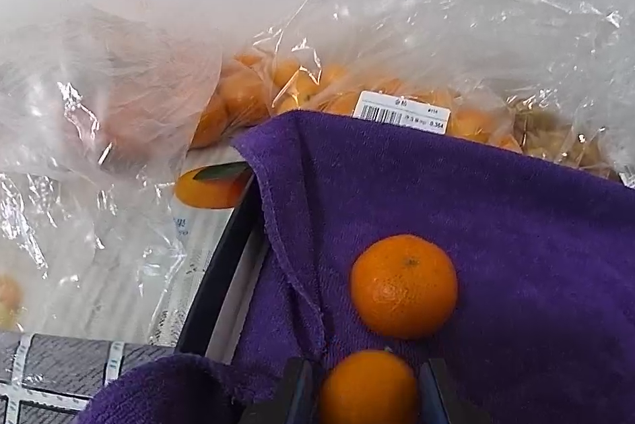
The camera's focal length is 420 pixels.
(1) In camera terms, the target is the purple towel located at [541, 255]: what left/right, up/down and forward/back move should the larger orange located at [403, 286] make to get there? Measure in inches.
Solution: right by 3.2 inches, up by 0.5 inches, forward by 2.5 inches
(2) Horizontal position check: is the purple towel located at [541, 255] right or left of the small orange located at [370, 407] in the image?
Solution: right
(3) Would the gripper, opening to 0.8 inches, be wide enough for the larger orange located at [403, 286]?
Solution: nope
